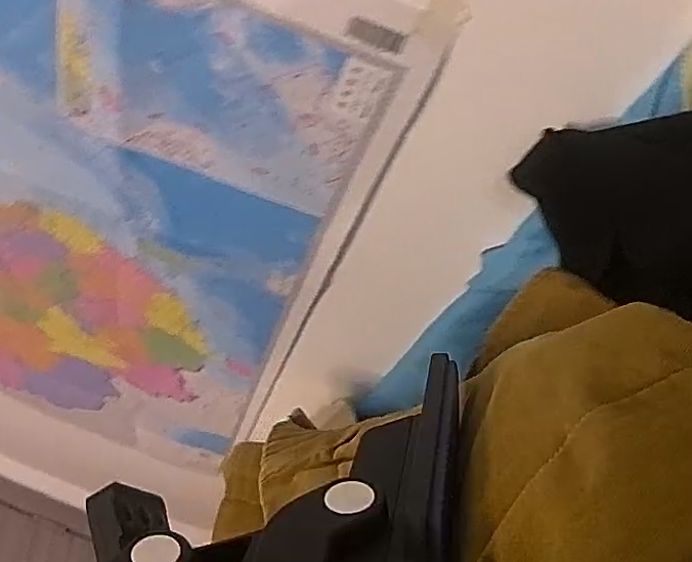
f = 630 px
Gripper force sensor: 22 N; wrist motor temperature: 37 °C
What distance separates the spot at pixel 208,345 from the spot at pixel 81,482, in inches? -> 41.9
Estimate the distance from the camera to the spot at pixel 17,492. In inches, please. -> 60.8
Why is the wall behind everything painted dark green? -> The wall isn't dark green; it's a pale, whitish colour.
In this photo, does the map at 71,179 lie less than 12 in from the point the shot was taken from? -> no
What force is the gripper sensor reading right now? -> 22 N
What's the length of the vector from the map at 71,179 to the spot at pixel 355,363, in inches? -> 11.7
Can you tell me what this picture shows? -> A tilted view shows a colourful map on a pale wall, with mustard, blue and black fabric to the right and part of a black device with pale round discs at the bottom.
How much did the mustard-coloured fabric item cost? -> I can't tell its price from the photo.
